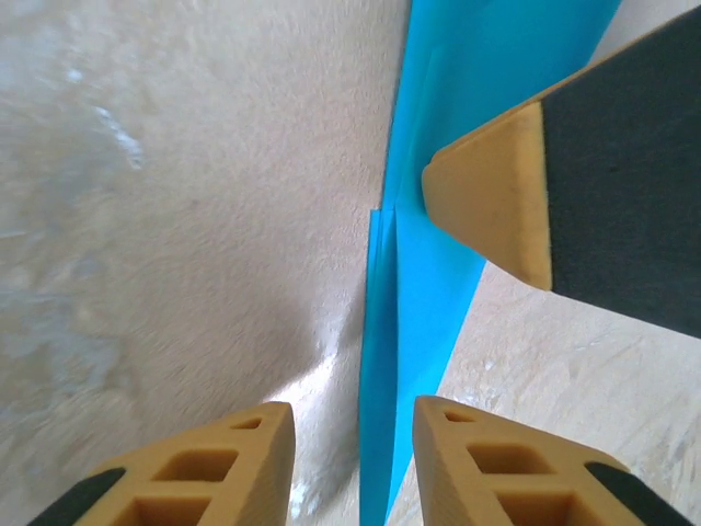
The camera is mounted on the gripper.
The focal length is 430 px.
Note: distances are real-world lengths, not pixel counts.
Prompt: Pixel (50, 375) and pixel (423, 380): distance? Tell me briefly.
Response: I get 3.6 inches.

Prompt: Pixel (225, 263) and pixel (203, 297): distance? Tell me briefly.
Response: I get 0.3 inches.

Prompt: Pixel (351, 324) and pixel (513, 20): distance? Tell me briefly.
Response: I get 3.8 inches.

